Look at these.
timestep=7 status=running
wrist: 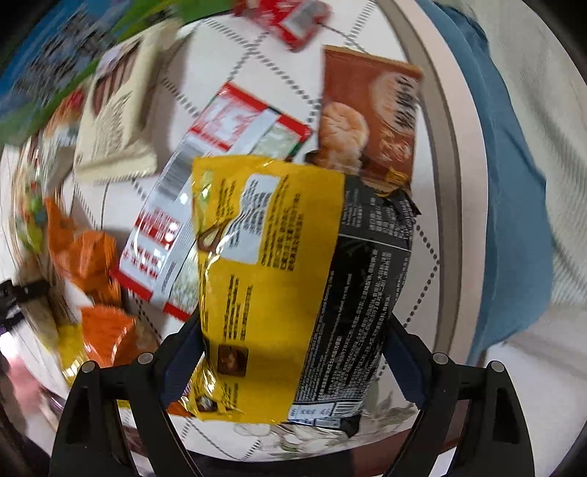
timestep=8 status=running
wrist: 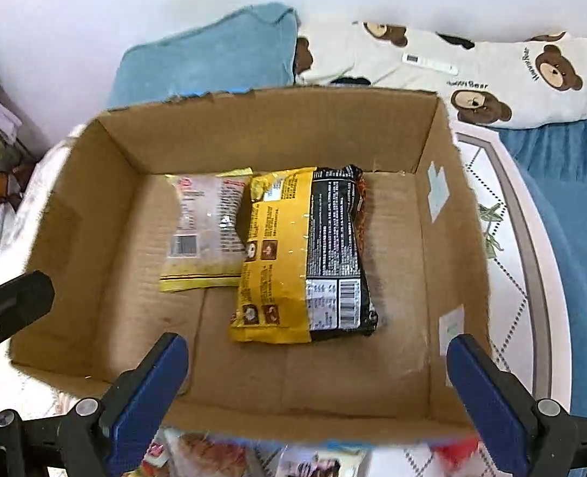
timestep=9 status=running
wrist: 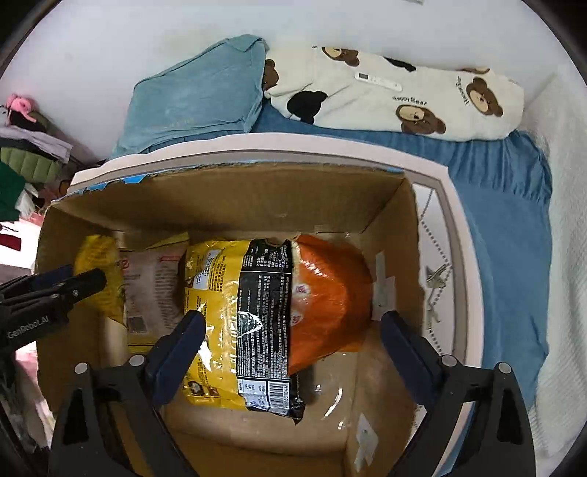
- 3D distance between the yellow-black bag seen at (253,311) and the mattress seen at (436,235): 22.0 cm
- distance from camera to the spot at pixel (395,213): 14.2 cm
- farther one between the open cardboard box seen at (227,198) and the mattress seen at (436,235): the mattress
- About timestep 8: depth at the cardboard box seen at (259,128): 32.4 cm
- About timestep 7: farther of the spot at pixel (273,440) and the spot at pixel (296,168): the spot at pixel (273,440)
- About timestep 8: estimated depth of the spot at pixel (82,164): 30.1 cm
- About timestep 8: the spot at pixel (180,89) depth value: 102.8 cm
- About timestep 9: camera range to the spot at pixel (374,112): 63.4 cm
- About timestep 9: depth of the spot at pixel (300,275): 16.5 cm
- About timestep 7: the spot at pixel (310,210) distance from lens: 7.5 cm
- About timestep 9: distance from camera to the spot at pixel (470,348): 17.9 cm
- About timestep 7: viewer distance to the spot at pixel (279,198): 7.5 cm
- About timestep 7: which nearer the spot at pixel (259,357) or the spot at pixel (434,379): the spot at pixel (434,379)
